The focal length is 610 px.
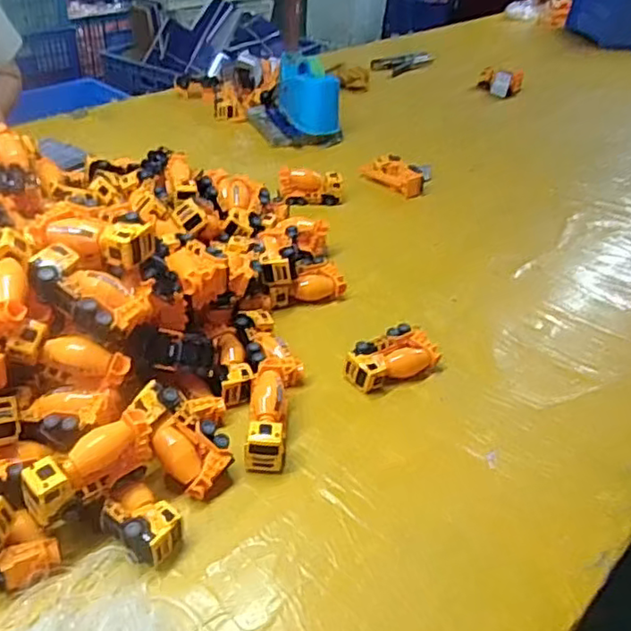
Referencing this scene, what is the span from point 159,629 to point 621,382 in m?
0.562

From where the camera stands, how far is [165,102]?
4.386 ft

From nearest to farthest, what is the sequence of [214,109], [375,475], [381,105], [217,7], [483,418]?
1. [375,475]
2. [483,418]
3. [214,109]
4. [381,105]
5. [217,7]

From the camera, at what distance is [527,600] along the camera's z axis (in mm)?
494

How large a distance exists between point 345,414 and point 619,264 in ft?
1.863

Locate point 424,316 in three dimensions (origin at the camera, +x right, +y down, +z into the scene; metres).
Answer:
(0.140, 0.002, 0.807)

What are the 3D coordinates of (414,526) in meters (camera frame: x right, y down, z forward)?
(0.086, 0.185, 0.532)

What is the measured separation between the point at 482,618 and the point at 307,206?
0.712 metres

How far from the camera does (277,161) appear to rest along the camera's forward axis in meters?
1.157

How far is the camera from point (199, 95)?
135.4cm

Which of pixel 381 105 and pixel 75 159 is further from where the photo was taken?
pixel 381 105

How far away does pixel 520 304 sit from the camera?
83.3cm

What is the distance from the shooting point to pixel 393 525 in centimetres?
53.2

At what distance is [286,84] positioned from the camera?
1.281m

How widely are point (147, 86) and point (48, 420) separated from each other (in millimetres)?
2488

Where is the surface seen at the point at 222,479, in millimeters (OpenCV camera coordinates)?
(-86, 151, 552)

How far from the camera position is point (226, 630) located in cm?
44.1

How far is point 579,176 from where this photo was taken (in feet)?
4.260

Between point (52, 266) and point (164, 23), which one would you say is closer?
point (52, 266)

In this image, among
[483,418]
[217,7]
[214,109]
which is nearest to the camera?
[483,418]

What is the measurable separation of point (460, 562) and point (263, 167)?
32.54 inches

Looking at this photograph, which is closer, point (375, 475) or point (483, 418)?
point (375, 475)

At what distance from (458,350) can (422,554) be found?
1.024 feet
